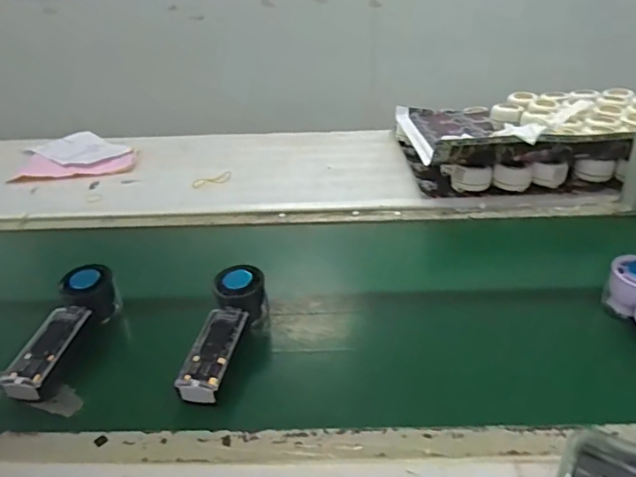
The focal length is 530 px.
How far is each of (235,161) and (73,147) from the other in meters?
0.394

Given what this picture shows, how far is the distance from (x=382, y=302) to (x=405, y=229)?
0.908ft

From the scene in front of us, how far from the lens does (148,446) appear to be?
464 millimetres

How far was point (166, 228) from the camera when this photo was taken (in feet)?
2.979

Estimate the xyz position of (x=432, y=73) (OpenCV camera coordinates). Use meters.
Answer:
(0.468, -0.673, 2.146)

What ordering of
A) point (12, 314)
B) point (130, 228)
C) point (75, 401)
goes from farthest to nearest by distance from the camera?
point (130, 228)
point (12, 314)
point (75, 401)

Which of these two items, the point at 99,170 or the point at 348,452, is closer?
the point at 348,452

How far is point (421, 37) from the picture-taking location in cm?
205.9

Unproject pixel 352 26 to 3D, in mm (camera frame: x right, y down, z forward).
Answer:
(132, -816, 2032)

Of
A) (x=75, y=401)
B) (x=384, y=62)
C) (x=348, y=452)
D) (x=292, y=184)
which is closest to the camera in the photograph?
(x=348, y=452)

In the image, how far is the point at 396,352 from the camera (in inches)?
24.52

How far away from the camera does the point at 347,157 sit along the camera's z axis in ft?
3.517

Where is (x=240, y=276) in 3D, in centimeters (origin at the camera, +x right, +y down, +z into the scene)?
(-8.8, 4.4, 60.4)

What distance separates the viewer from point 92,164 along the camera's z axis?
44.27 inches

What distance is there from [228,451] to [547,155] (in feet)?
2.311

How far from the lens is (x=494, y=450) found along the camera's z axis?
1.442 ft

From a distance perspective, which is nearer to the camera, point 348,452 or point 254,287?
point 348,452

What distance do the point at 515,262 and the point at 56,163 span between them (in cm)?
94.5

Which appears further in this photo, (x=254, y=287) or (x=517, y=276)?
(x=517, y=276)

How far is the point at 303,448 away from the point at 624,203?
67.8 centimetres

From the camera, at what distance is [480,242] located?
0.901 m

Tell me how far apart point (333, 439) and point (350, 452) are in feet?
0.067

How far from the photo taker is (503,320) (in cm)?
63.0
